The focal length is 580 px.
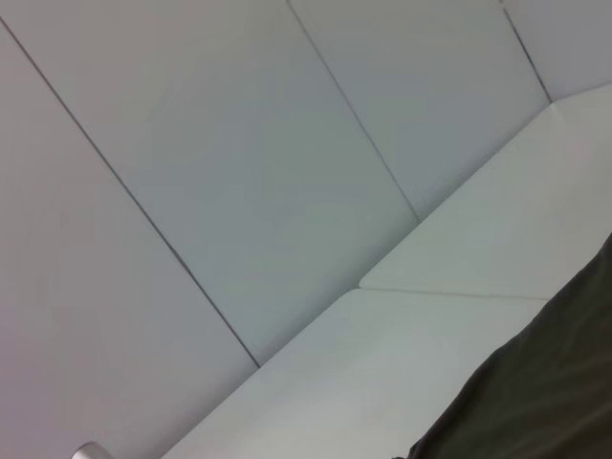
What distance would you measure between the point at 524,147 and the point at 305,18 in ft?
1.451

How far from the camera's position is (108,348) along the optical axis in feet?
2.653

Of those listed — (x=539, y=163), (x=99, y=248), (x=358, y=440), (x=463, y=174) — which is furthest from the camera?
(x=463, y=174)

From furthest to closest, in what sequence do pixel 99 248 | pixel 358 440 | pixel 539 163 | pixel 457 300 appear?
pixel 539 163, pixel 99 248, pixel 457 300, pixel 358 440

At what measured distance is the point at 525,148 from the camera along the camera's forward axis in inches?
40.26

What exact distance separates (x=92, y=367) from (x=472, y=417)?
1.741ft

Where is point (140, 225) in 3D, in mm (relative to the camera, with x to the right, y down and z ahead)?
(-243, -9, 826)

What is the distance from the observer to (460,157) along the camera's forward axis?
106.0 cm

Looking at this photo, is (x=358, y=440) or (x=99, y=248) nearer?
(x=358, y=440)

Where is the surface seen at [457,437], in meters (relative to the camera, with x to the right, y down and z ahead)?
(0.123, 0.173, 0.491)

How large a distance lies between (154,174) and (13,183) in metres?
0.178

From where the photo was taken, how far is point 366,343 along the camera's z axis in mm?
743

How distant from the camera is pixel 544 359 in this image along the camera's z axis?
51.6 centimetres

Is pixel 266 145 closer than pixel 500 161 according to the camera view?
Yes

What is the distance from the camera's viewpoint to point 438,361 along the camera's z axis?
612mm

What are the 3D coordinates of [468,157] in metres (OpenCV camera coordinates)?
(0.287, -0.136, 1.067)

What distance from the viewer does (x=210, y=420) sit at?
823 millimetres

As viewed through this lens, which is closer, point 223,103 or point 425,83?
point 223,103

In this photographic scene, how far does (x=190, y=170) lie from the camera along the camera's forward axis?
0.855 metres

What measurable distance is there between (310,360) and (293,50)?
0.481 meters

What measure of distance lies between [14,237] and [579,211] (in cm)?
71.3

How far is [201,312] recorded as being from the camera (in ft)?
2.831

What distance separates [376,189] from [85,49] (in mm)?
492
